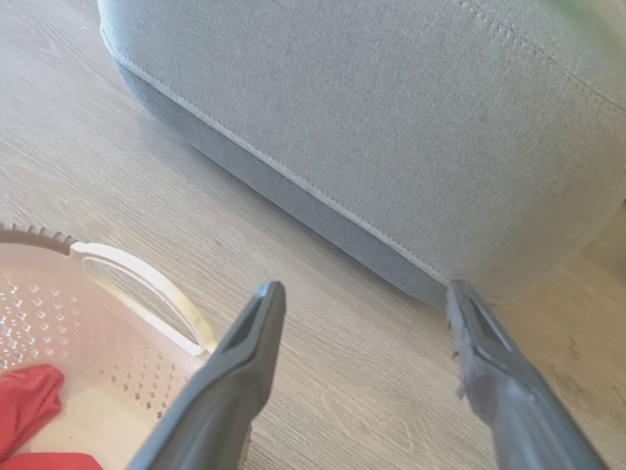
> Can you tell how far the point at (50, 73) is from the camera? Report lengths in cm. Number only.
62.0
> Length of the straight line joining the point at (50, 73) and the point at (313, 309)? Report lengths in cm. Number only.
49.3
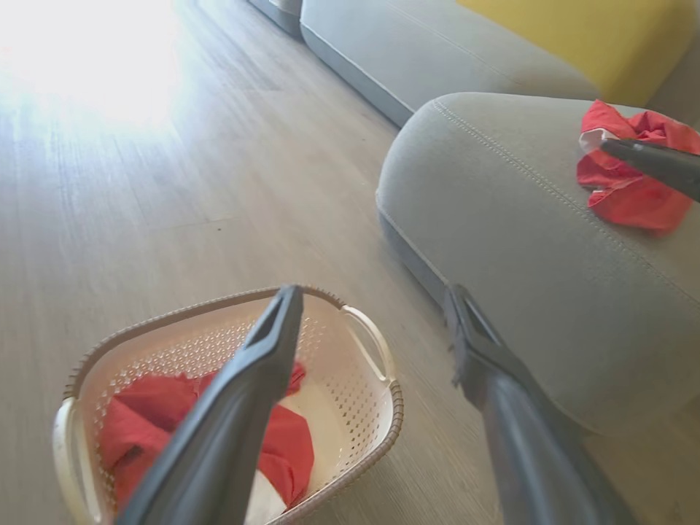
> Can you tell how far the point at (84, 403) is from the camera? Report lengths in cm. Number only.
34.0
> Length of the straight line joining the point at (84, 403) and the point at (93, 138)? Report lengths in cm. Number only.
72.0
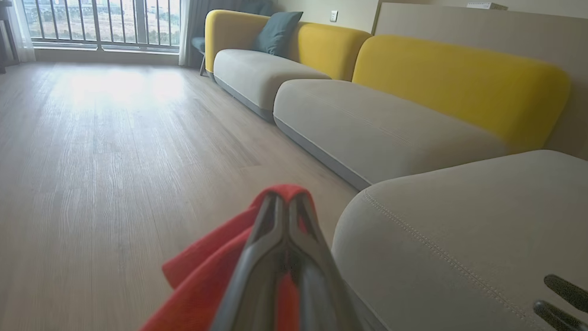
> Can you tell how far the point at (443, 181) is from the camera? Report lengths in cm. Number only.
69.2
> Length of the straight line joining the point at (446, 120) and the point at (180, 186)? Report lengths in cm. Number only.
117.1
